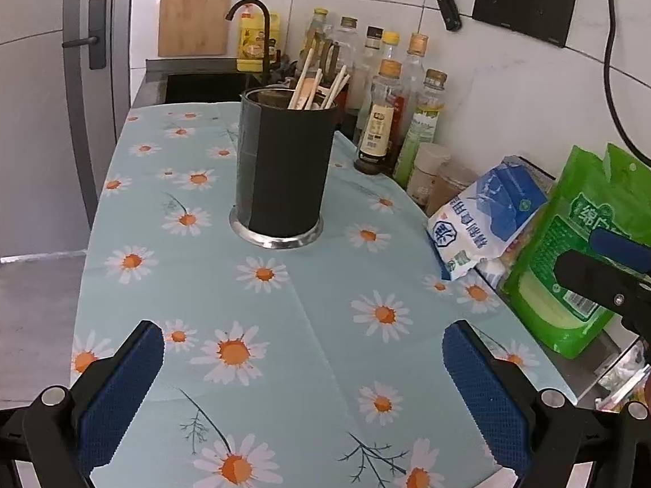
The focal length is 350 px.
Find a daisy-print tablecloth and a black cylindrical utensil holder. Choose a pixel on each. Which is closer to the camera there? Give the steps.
Daisy-print tablecloth: pixel (304, 335), depth ≈ 31.3 cm
Black cylindrical utensil holder: pixel (283, 164), depth ≈ 35.7 cm
Depths: 31.3 < 35.7
Answer: daisy-print tablecloth
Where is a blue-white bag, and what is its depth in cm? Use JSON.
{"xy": [484, 218], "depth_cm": 41.1}
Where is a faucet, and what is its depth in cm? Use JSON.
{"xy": [267, 35], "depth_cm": 105.3}
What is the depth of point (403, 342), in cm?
32.0
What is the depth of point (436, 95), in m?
0.496
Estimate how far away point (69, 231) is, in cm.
139.2
